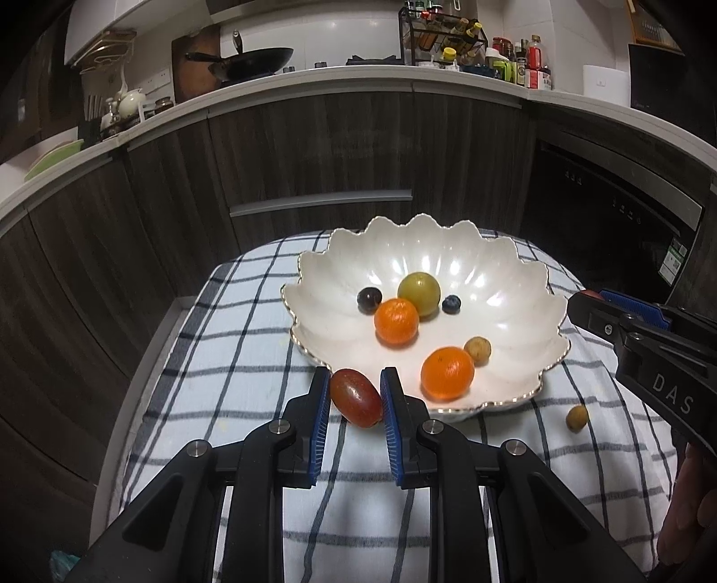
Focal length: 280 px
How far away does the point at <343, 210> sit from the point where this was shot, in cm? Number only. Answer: 81.1
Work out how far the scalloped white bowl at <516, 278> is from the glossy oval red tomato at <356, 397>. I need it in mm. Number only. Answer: 269
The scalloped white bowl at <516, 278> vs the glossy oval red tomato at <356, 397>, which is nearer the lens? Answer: glossy oval red tomato
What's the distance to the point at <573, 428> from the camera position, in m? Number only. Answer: 0.174
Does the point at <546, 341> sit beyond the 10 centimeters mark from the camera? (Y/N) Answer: Y.
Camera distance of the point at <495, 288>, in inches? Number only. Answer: 12.0
